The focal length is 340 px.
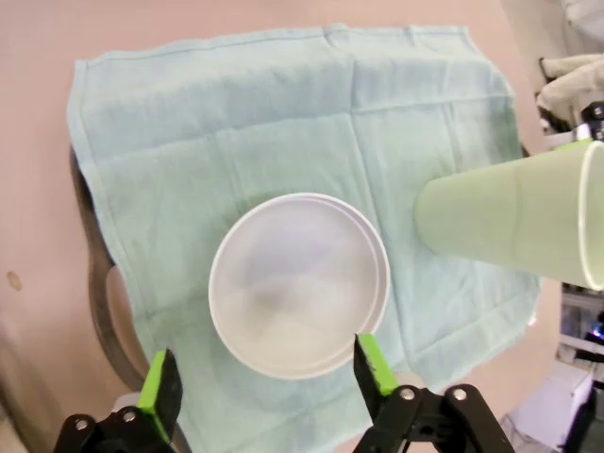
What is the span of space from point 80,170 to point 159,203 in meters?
0.06

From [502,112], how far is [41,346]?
1.549ft

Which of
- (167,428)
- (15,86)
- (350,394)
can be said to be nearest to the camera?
(167,428)

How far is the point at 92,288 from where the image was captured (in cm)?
18.4

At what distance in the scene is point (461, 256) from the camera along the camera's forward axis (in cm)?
25.1

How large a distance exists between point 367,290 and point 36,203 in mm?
243

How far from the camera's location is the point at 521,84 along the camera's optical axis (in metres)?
0.34

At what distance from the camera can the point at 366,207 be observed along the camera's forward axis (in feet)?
0.87

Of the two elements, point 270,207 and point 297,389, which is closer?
point 270,207

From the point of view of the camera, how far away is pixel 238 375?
24.2cm

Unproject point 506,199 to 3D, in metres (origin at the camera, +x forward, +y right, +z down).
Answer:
(0.176, 0.126, -0.020)

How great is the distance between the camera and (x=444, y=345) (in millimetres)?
293

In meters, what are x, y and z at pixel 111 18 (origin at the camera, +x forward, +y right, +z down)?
(0.201, -0.141, -0.167)

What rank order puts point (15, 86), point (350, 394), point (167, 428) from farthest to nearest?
point (350, 394) → point (15, 86) → point (167, 428)

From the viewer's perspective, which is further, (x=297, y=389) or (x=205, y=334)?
(x=297, y=389)

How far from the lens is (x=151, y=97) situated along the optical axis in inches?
7.65

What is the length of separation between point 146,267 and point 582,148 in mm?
270

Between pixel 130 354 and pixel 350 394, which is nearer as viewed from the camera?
pixel 130 354

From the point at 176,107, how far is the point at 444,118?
0.23 metres

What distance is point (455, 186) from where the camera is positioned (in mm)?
229

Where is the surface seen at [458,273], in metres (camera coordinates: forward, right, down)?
(0.303, 0.157, 0.038)

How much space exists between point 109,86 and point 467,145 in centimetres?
31.6

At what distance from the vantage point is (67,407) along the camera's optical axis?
0.674 ft
